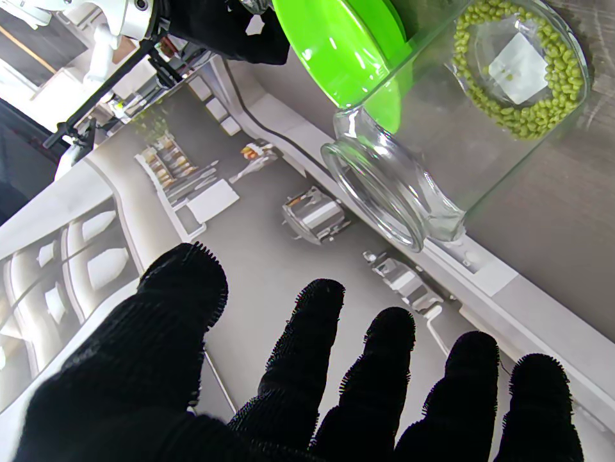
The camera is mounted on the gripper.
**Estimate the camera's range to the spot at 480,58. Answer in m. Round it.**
0.24

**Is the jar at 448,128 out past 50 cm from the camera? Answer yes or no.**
no

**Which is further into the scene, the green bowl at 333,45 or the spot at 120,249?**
spot at 120,249

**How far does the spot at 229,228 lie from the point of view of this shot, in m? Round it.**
0.74

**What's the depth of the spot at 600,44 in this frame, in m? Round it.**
0.18

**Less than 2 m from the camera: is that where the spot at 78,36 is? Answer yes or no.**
no

